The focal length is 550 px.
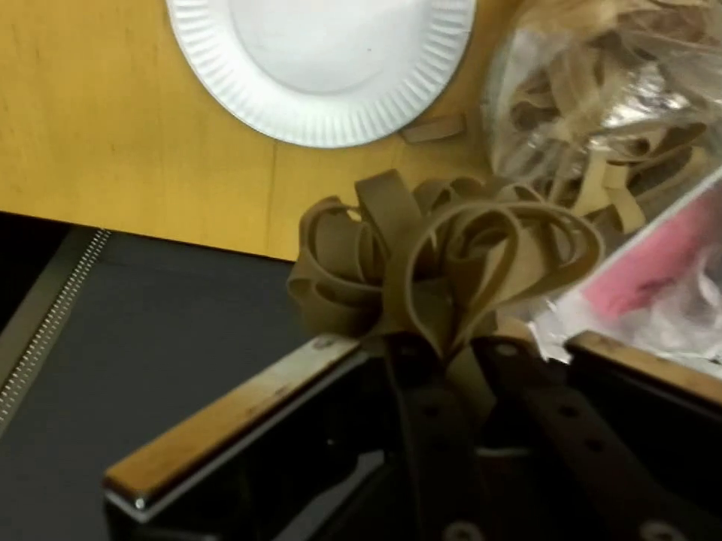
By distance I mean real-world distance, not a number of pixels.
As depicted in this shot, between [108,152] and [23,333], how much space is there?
18.8 centimetres

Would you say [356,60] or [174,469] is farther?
[356,60]

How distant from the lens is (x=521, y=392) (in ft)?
0.349

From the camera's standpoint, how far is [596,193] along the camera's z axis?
30.1 centimetres

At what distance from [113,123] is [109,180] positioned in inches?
2.68

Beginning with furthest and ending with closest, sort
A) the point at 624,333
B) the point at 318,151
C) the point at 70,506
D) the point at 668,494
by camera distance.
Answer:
1. the point at 624,333
2. the point at 318,151
3. the point at 70,506
4. the point at 668,494

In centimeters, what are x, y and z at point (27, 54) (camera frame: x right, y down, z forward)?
(-28.4, -18.5, 45.9)

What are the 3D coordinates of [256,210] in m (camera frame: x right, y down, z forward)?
(-0.106, -0.061, 0.555)

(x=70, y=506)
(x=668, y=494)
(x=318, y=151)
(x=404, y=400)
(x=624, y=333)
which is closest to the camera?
(x=668, y=494)

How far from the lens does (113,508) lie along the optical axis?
0.079 meters

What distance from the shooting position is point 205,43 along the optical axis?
0.432 m

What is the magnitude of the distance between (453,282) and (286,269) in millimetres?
486

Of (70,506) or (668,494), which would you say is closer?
(668,494)

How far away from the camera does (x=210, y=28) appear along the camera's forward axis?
1.392 ft

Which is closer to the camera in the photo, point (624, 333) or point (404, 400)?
point (404, 400)

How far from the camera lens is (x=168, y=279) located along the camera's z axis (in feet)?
1.957

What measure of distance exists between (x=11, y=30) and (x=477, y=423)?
506mm

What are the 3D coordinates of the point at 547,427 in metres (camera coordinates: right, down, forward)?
(0.031, 0.027, 0.094)

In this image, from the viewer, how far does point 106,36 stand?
444 mm

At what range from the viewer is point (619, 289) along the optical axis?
0.536 metres

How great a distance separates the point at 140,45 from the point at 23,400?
31.8cm

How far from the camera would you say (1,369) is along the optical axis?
467mm

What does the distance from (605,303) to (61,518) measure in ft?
1.675
